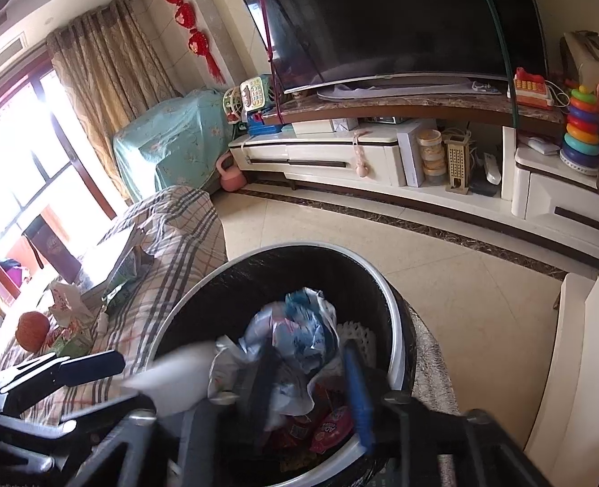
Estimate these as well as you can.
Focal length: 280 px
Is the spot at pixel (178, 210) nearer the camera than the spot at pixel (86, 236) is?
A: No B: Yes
B: Yes
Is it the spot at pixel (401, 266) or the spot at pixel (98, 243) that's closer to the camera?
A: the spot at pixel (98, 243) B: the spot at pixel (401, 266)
A: the spot at pixel (98, 243)
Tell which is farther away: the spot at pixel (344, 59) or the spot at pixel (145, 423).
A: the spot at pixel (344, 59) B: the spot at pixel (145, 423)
A: the spot at pixel (344, 59)
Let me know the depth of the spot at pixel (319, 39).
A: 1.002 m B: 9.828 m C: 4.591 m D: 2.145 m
A: 1.002 m
